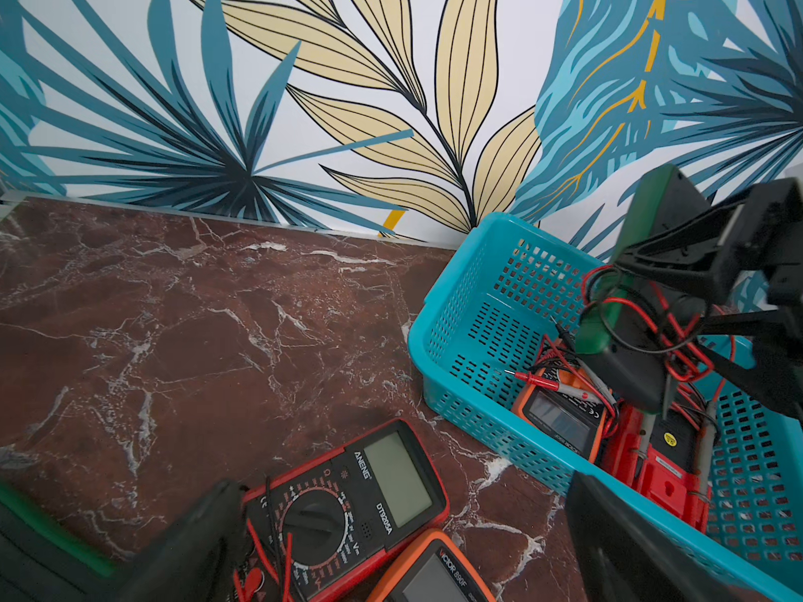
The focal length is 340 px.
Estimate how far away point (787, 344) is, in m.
0.177
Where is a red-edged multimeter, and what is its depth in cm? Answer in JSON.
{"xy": [354, 504], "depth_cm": 26.1}
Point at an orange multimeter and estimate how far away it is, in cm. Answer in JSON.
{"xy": [431, 573], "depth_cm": 23.7}
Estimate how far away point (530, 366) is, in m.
0.387
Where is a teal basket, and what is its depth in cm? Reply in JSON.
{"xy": [508, 284], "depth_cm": 46.7}
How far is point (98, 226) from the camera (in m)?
0.408
